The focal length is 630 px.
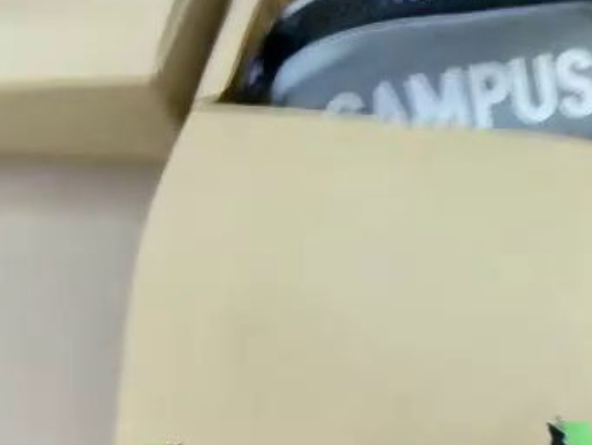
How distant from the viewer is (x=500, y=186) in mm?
254

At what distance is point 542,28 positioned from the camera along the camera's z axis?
1.001 feet

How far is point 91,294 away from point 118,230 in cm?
4.3

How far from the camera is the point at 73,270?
0.37 metres

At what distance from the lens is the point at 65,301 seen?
1.181ft

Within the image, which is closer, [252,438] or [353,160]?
[252,438]

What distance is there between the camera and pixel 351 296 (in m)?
0.24

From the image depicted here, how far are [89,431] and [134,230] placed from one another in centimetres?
12.2

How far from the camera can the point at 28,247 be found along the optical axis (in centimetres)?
38.1

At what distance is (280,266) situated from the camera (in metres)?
0.25

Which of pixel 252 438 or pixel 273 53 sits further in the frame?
pixel 273 53

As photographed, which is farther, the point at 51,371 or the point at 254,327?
the point at 51,371

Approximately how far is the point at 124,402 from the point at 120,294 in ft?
0.41

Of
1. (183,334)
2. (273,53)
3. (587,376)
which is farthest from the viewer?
(273,53)

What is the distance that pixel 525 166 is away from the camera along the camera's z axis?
0.846 ft

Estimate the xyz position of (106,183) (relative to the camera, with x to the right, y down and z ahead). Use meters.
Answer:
(-0.121, -0.026, 0.392)

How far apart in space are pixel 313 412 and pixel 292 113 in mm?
136

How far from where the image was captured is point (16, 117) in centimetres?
35.7

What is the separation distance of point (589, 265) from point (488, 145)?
6.9cm

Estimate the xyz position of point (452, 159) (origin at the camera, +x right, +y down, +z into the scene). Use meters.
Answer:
(0.067, -0.028, 0.265)

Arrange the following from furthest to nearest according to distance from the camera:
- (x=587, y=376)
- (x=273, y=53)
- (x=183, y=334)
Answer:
1. (x=273, y=53)
2. (x=183, y=334)
3. (x=587, y=376)

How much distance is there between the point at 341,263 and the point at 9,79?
0.22 m

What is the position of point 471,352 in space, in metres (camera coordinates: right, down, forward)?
(0.064, 0.047, 0.222)
